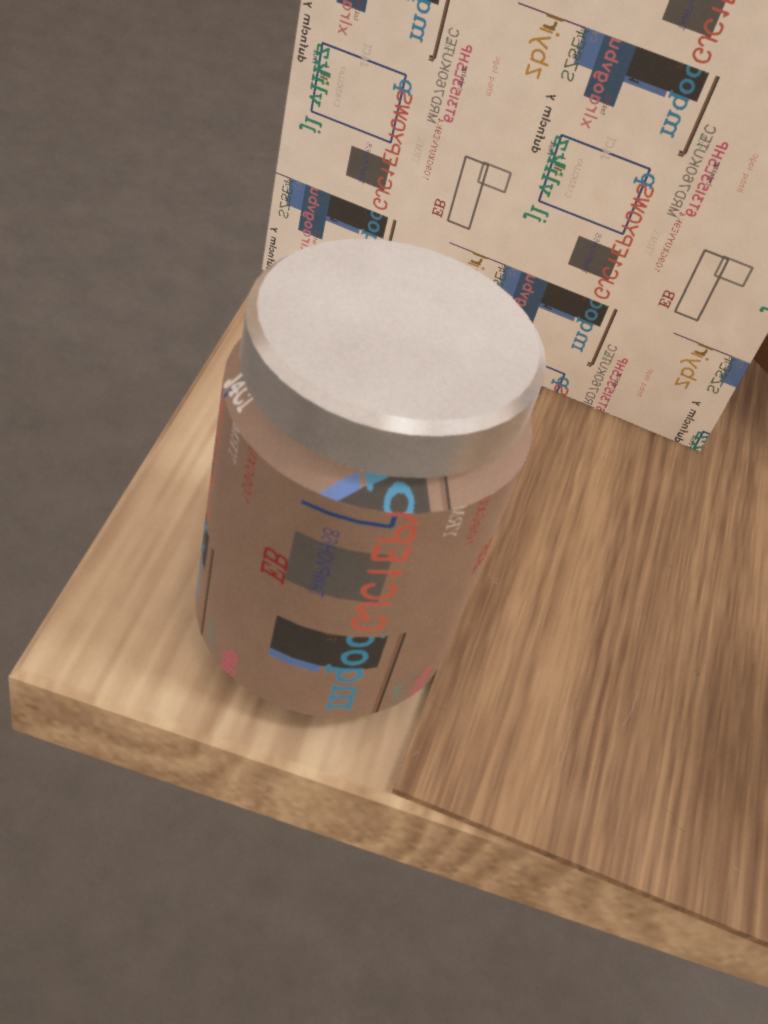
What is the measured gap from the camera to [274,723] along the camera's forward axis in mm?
266

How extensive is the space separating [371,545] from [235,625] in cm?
5.0

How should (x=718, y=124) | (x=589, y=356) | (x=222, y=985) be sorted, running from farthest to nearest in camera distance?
(x=222, y=985)
(x=589, y=356)
(x=718, y=124)

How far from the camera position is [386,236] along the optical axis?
360 mm

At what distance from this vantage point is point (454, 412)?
0.201 meters

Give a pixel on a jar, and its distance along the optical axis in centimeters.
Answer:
(360, 471), 20.8 centimeters

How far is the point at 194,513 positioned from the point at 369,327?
0.112 m

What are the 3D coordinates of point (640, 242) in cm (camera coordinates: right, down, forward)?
(7.7, -8.1, 32.8)

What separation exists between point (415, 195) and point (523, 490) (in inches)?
3.94

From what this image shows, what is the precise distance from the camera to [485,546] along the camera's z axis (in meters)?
0.238

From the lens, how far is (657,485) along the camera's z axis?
1.155ft

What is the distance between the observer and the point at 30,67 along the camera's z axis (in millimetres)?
2203

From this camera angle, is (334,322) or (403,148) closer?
(334,322)

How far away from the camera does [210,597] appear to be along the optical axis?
0.256 m

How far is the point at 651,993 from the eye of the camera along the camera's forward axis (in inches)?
45.24

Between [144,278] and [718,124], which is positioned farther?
[144,278]

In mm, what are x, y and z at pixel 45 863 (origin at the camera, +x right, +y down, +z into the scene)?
(-346, 359, 1112)

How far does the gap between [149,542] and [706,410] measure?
18.5 centimetres
